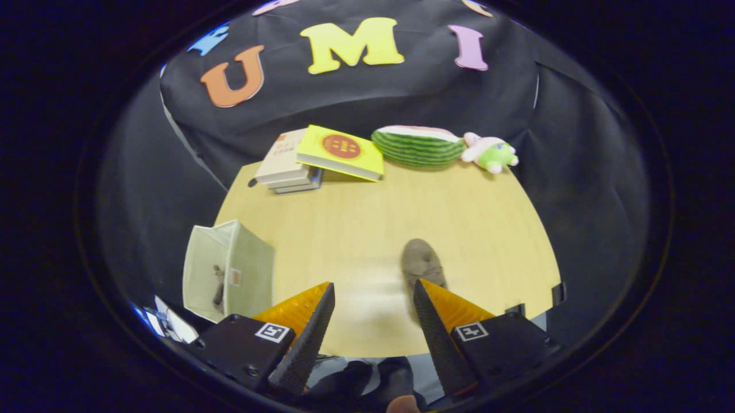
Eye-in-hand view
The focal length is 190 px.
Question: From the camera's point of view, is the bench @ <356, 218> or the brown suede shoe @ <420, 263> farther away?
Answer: the bench

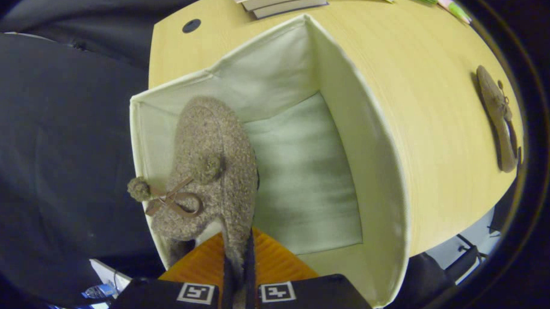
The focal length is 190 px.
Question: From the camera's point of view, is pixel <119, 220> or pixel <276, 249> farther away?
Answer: pixel <119, 220>

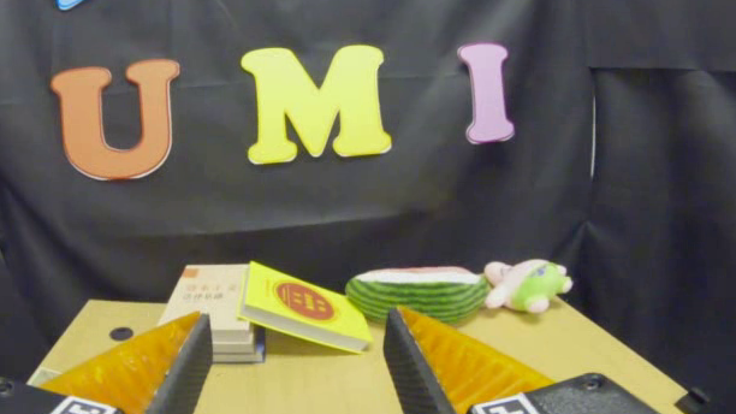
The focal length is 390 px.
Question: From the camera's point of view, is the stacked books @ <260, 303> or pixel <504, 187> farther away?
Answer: pixel <504, 187>

